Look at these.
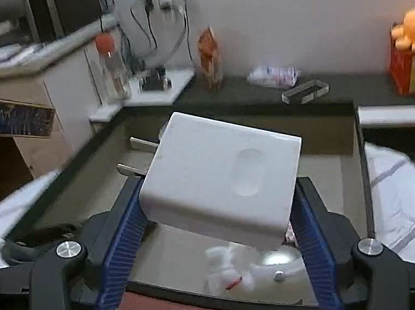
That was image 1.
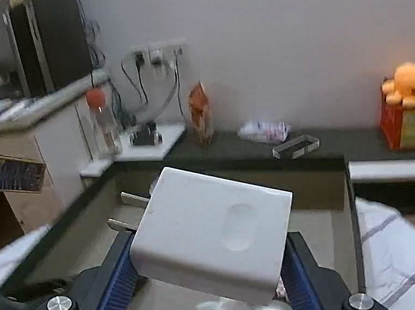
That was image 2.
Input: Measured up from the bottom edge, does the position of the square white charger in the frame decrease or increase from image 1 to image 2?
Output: decrease
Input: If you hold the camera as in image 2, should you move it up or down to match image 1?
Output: down
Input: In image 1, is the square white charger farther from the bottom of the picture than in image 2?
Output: yes
